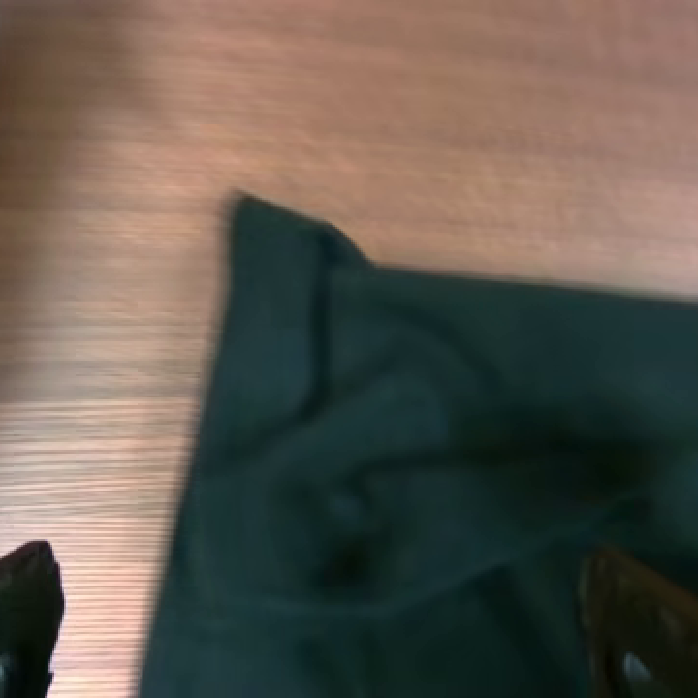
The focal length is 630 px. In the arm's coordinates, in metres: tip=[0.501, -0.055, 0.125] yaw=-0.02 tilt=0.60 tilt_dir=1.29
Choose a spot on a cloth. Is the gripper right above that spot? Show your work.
Cloth: at (464, 427)
Going straight down, the gripper lands at: (254, 486)
Error right in the picture ~ 0.081 m
Error up in the picture ~ 0.022 m
Picture right, in the arm's axes = (cos(yaw), sin(yaw)) = (cos(-0.02), sin(-0.02)) = (1.000, -0.020)
Picture up, in the arm's axes = (-sin(yaw), cos(yaw)) = (0.020, 1.000)
Move = error right * picture right + error up * picture up = 0.081 * (1.000, -0.020) + 0.022 * (0.020, 1.000) = (0.081, 0.020) m
New position = tip + move = (0.501, -0.055) + (0.081, 0.020) = (0.582, -0.035) m
Length of the move = sqrt(0.081**2 + 0.020**2) = 0.083 m
Lined up (within 0.02 m)? 0.083 >= 0.02, so no
